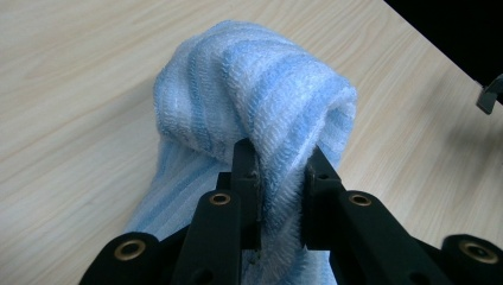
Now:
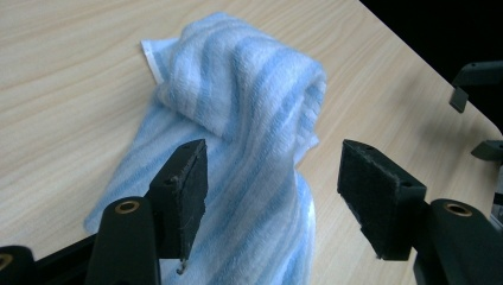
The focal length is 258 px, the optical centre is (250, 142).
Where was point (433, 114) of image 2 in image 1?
[459, 117]
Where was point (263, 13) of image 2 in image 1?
[289, 24]
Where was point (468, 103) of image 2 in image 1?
[496, 104]
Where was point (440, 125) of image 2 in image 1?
[466, 128]
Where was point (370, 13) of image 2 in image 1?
[395, 14]
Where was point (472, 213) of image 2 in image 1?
on the gripper
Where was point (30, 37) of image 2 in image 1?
[89, 71]
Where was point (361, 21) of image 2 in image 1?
[386, 24]
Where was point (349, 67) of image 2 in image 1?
[374, 74]
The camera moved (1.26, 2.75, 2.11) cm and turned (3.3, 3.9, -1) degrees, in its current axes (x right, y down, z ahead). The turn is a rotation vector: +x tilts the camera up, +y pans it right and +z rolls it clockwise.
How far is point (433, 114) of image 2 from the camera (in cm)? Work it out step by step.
In image 1: (459, 117)
Lens distortion: small
Corrected for the turn = (459, 117) rotated by (-3.3, -3.9, 1) degrees = (431, 136)
Shift in y = 136 - 114 = 22 px
Pixels from centre = 136 - 142 = -6 px
Depth = (focal length · move down - pixels from centre · move ahead) / shift = (258 · 2.75 - (-6) · 2.11) / 22 = (709.5 - (-12.66)) / 22 = 722.16 / 22 = 32.8 cm
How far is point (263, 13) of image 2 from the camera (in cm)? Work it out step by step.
In image 1: (289, 24)
Lens distortion: small
Corrected for the turn = (289, 24) rotated by (-3.3, -3.9, 1) degrees = (272, 43)
Shift in y = 43 - 13 = 30 px
Pixels from centre = 43 - 142 = -99 px
Depth = (focal length · move down - pixels from centre · move ahead) / shift = (258 · 2.75 - (-99) · 2.11) / 30 = (709.5 - (-208.89)) / 30 = 918.39 / 30 = 30.6 cm
